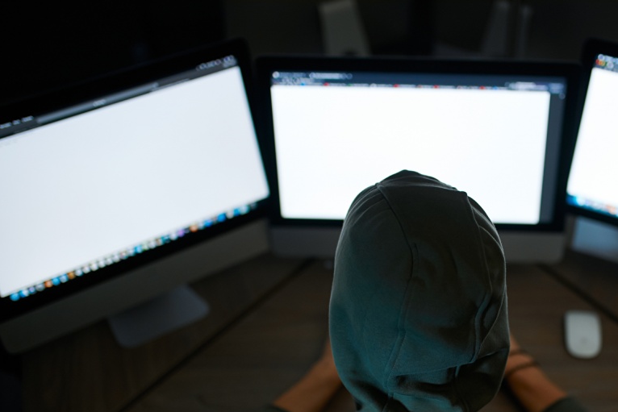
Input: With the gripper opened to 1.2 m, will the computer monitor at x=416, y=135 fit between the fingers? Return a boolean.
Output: True
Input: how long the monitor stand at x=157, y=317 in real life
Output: 0.18 m.
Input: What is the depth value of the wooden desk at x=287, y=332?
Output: 1.84 m.
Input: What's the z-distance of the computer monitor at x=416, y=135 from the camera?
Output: 1.73 m.
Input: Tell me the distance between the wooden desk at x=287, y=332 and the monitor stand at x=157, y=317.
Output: 0.24 m.
